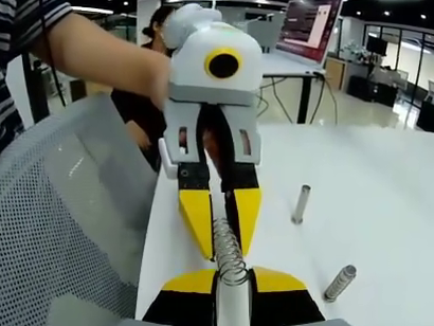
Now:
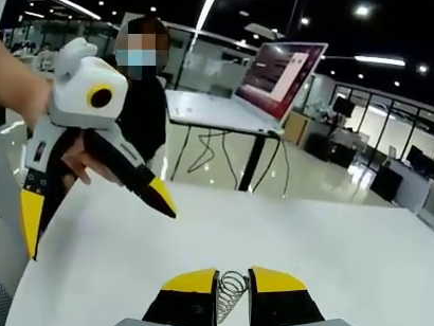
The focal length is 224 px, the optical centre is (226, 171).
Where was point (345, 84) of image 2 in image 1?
[374, 22]
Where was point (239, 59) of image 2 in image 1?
[263, 16]
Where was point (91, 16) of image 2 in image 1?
[104, 13]
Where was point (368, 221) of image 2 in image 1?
[411, 142]
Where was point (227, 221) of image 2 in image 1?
[296, 145]
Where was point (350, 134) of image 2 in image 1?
[389, 73]
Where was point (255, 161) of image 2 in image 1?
[306, 100]
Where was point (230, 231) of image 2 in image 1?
[301, 151]
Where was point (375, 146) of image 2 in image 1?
[415, 82]
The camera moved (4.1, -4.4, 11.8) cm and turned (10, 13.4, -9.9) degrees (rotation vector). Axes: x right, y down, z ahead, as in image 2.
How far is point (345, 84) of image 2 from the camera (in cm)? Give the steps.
Same point in image 1: (374, 22)
Lens distortion: too large to triangulate
Depth ≈ 484.8 cm
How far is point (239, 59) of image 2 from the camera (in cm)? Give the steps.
Same point in image 1: (263, 16)
Lens distortion: too large to triangulate
Depth ≈ 474.0 cm
